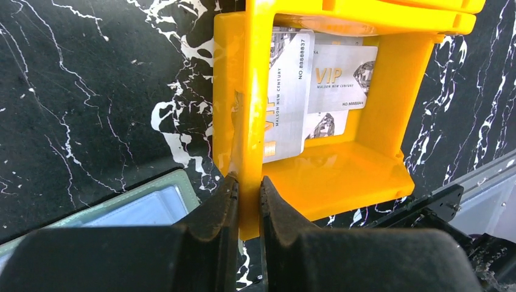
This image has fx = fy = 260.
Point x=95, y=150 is 0.0 centimeters above the table.
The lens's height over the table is 17.5 centimeters.
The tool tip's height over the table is 5.9 centimeters.
